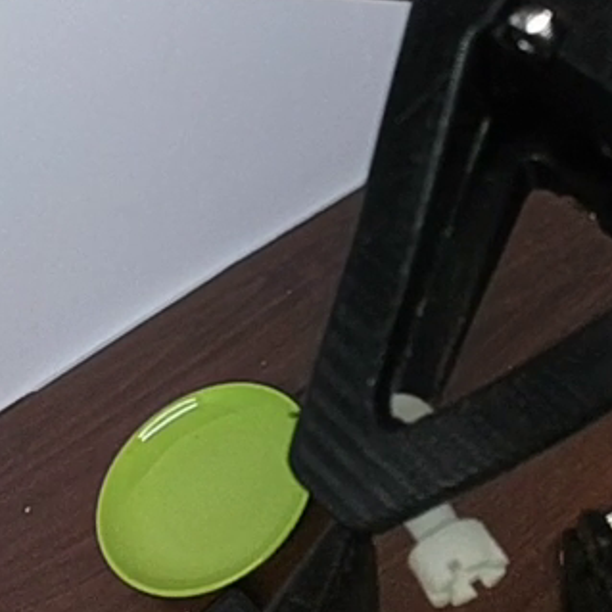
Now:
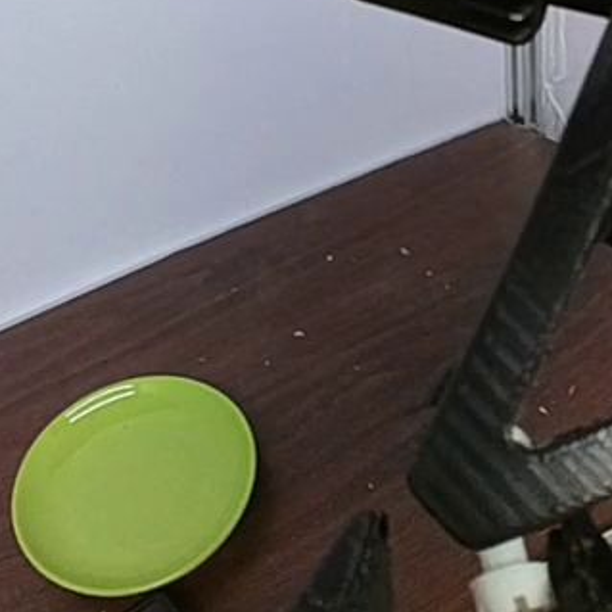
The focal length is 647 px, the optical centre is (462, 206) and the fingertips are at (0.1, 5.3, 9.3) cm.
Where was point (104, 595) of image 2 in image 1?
[185, 596]
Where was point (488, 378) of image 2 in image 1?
[345, 353]
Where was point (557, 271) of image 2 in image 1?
[399, 231]
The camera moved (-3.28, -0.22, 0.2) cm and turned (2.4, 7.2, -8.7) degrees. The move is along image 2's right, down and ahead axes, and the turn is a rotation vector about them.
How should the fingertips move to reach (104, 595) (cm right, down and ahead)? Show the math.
Same point in image 1: (185, 596)
Lens distortion: too large to triangulate
Depth by eye ≈ 23.6 cm
Right of the camera ≈ -16.9 cm
Down from the camera ≈ 18.4 cm
From the fingertips = (right, down, depth) - fingertips = (-16.9, 18.4, 23.6) - (0.1, 5.3, 9.3) = (-17.0, 13.1, 14.3) cm
Would closing now pinch that exact spot? no
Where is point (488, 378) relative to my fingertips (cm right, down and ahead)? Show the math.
Same point in image 1: (345, 353)
Lens distortion: small
Without the rotation = (345, 353) rotated by (-2.4, -7.2, 8.7) degrees = (233, 361)
Parallax in x = 233 - 488 = -255 px
Pixels from centre = 233 - 462 = -229 px
Depth = (focal length · move right - pixels from centre · move ahead) / parallax = (647 · (-3.28) - (-229) · 0.2) / (-255) = (-2122.16 - (-45.8)) / (-255) = -2076.36 / (-255) = 8.1 cm
Right of the camera = (x - centre x) · depth / focal length = (488 - 462) · 8.1 / 647 = 0.3 cm
Down from the camera = (y - centre y) · depth / focal length = (378 - 206) · 8.1 / 647 = 2.2 cm
From the fingertips = (right, down, depth) - fingertips = (0.3, 2.2, 8.1) - (0.1, 5.3, 9.3) = (0.2, -3.1, -1.2) cm
Would closing now pinch that exact spot? no
